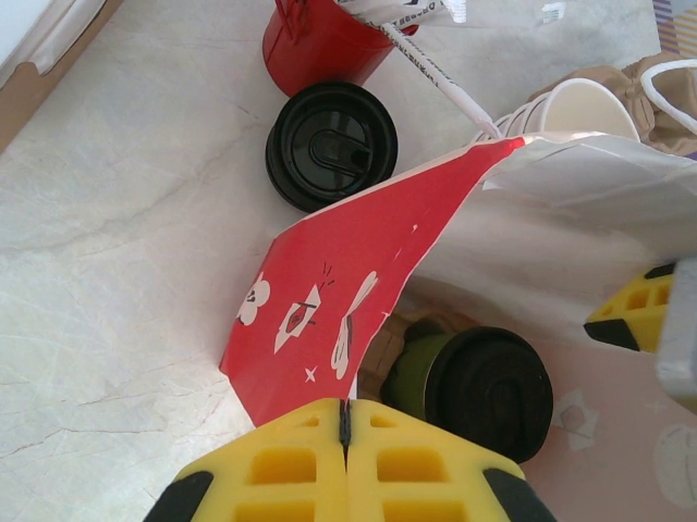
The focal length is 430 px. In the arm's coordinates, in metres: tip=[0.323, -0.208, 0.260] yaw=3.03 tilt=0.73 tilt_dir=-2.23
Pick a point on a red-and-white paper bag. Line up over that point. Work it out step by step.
Red-and-white paper bag: at (328, 315)
Where the gripper would land: (203, 356)
Gap right in the picture ~ 0.023 m
Gap up in the picture ~ 0.026 m
Picture right, in the arm's axes = (cos(yaw), sin(yaw)) = (cos(3.03), sin(3.03)) = (-0.994, 0.111)
Picture up, in the arm's axes = (-sin(yaw), cos(yaw)) = (-0.111, -0.994)
Move = gap right * picture right + gap up * picture up = 0.023 * (-0.994, 0.111) + 0.026 * (-0.111, -0.994) = (-0.026, -0.023) m
Goal = tip + move = (0.323, -0.208) + (-0.026, -0.023) = (0.297, -0.231) m
Distance to move = sqrt((-0.026)**2 + (-0.023)**2) = 0.035 m
Lined up already (within 0.02 m)? 0.035 >= 0.02, so no
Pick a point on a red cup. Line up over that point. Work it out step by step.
Red cup: at (310, 45)
Where the gripper would land: (203, 356)
Gap right in the picture ~ 0.050 m
Gap up in the picture ~ 0.209 m
Picture right, in the arm's axes = (cos(yaw), sin(yaw)) = (cos(3.03), sin(3.03)) = (-0.994, 0.111)
Picture up, in the arm's axes = (-sin(yaw), cos(yaw)) = (-0.111, -0.994)
Move = gap right * picture right + gap up * picture up = 0.050 * (-0.994, 0.111) + 0.209 * (-0.111, -0.994) = (-0.073, -0.202) m
Goal = tip + move = (0.323, -0.208) + (-0.073, -0.202) = (0.250, -0.410) m
Distance to move = sqrt((-0.073)**2 + (-0.202)**2) = 0.215 m
Lined up already (within 0.02 m)? 0.215 >= 0.02, so no
